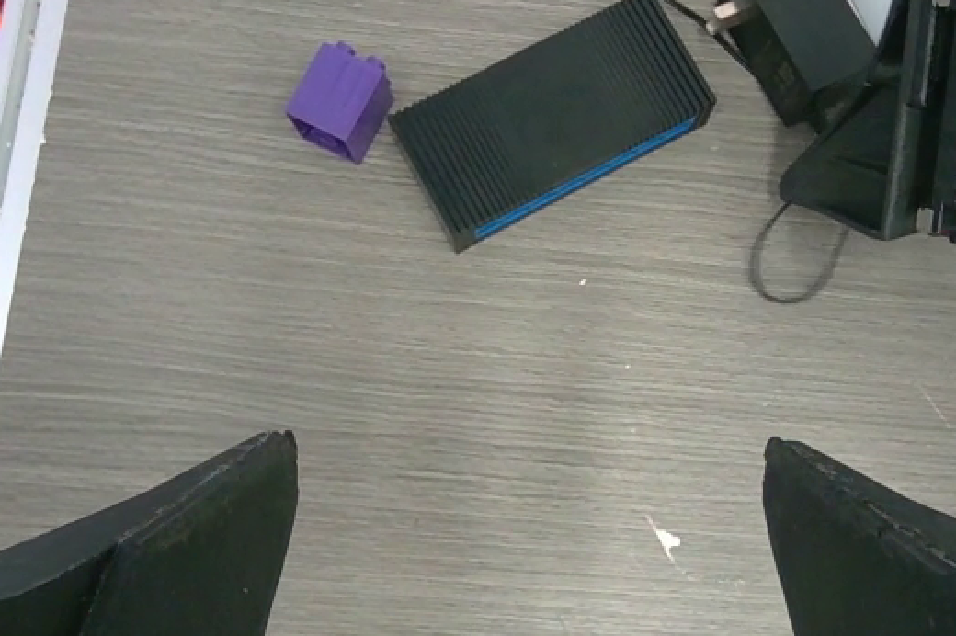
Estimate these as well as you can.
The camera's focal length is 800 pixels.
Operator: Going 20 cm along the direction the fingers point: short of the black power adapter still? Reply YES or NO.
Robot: YES
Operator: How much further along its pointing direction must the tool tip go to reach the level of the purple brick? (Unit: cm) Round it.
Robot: 23 cm
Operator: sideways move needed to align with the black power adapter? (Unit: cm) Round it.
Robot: 11 cm to the right
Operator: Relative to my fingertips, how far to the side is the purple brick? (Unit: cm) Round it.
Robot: 9 cm to the left
